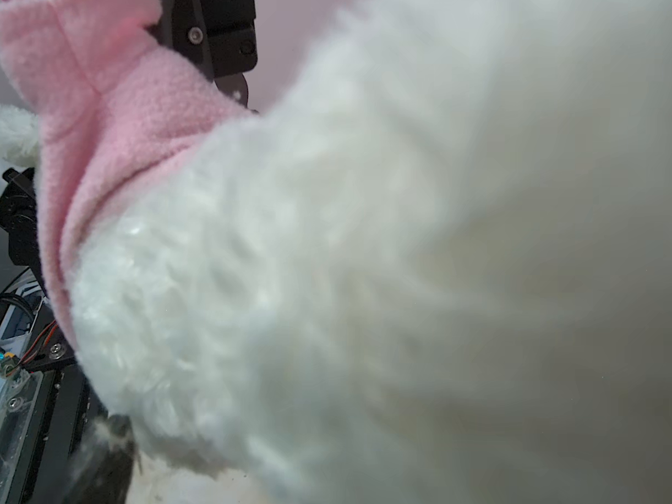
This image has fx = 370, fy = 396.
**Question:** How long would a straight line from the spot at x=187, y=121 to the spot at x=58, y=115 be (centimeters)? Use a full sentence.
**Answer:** The spot at x=187, y=121 and the spot at x=58, y=115 are 3.1 cm apart.

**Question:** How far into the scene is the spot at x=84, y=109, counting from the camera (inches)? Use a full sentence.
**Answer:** The spot at x=84, y=109 lies at roughly 3.1 in from the camera.

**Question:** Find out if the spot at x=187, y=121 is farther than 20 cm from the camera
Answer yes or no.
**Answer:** No.

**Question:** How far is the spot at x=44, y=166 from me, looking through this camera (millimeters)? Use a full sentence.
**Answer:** The spot at x=44, y=166 appears at a camera distance of 79 mm.

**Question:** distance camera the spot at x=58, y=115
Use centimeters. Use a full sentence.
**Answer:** Looking through the camera, the spot at x=58, y=115 is about 7.6 cm away.

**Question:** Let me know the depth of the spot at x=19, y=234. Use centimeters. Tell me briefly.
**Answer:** The spot at x=19, y=234 is at a depth of 28.7 cm.

